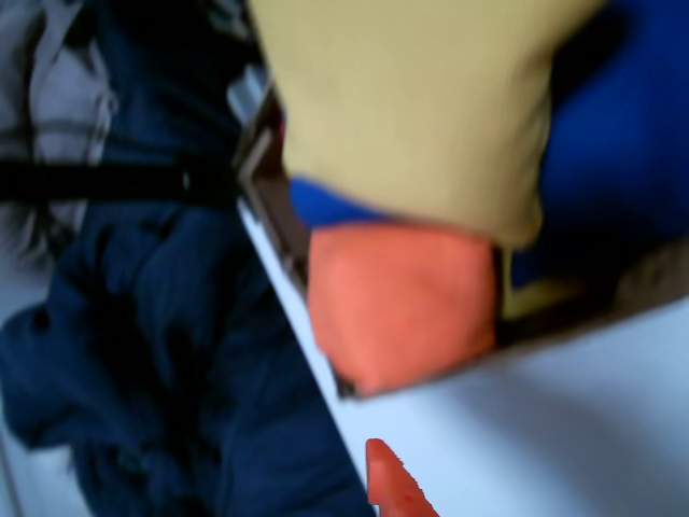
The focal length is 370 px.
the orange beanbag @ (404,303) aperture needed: 6.8 centimetres
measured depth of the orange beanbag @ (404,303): 11.9 centimetres
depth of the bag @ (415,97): 8.5 centimetres
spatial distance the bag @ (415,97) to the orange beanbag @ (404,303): 6.1 centimetres
